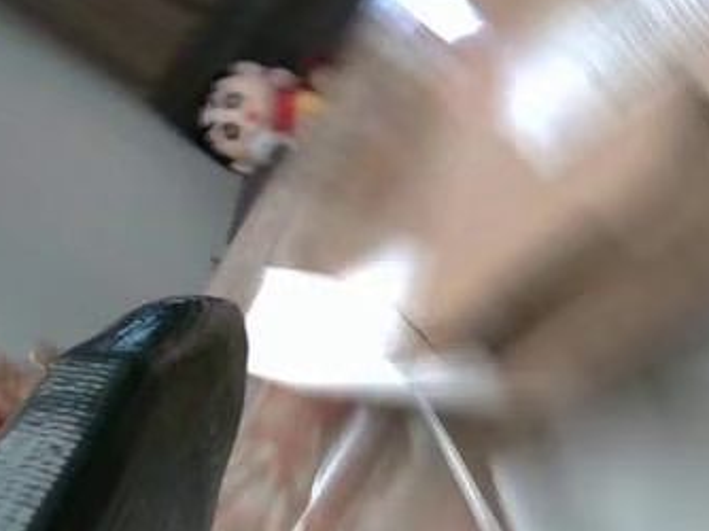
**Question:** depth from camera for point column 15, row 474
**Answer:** Roughly 6.5cm.

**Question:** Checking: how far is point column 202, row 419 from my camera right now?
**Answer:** Roughly 9.1cm.

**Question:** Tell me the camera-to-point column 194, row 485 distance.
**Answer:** Roughly 8.8cm.

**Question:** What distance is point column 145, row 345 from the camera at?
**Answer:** Roughly 8.0cm.

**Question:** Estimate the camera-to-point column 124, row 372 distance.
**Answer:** Roughly 7.6cm.

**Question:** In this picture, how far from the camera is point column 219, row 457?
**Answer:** Roughly 9.9cm.

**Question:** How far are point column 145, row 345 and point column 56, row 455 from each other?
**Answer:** Roughly 1.6cm.

